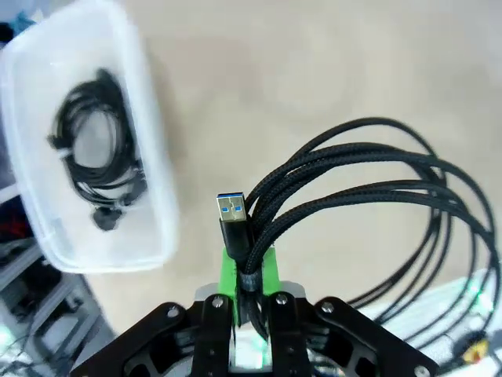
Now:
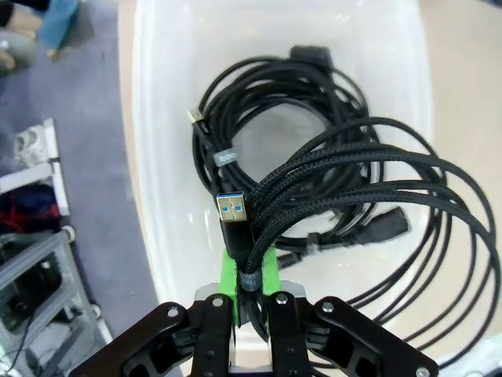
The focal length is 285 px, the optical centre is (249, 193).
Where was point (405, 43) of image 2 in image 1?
[125, 53]
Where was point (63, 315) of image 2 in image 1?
[66, 305]
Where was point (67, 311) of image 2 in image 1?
[70, 301]
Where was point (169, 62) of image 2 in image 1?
[31, 106]
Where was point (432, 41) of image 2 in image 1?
[223, 18]
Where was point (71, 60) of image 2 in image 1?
hidden
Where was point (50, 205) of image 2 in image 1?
hidden
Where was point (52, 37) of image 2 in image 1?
hidden
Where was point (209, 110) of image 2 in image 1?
[58, 124]
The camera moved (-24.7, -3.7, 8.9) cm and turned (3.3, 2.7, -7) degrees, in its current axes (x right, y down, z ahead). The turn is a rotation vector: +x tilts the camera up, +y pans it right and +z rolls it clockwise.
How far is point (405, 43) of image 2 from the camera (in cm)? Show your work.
Match in image 1: (125, 53)
Lens distortion: too large to triangulate
Depth ≈ 17.3 cm
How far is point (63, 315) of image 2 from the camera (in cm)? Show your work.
Match in image 1: (66, 305)
Lens distortion: too large to triangulate
Depth ≈ 120.6 cm
